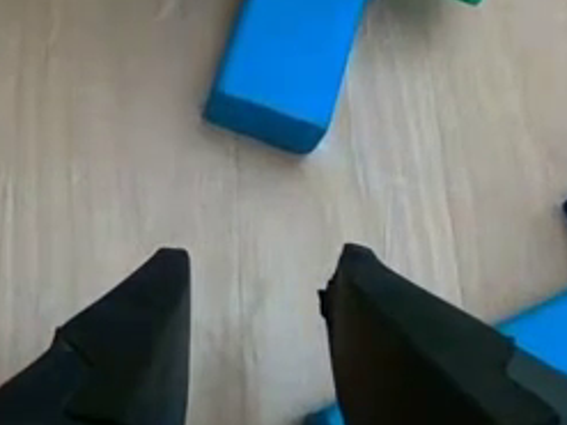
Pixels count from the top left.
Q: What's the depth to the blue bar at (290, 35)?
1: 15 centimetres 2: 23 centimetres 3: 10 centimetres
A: 1
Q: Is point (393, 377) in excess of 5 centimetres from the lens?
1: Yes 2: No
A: 1
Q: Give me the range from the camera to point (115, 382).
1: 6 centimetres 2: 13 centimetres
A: 1
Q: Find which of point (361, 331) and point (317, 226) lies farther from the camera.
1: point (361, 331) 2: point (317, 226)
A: 2
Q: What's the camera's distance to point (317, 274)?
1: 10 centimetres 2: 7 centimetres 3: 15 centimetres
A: 3
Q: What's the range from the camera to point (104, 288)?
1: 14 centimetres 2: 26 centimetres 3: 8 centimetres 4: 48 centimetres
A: 1
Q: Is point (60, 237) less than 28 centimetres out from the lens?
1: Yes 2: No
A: 1
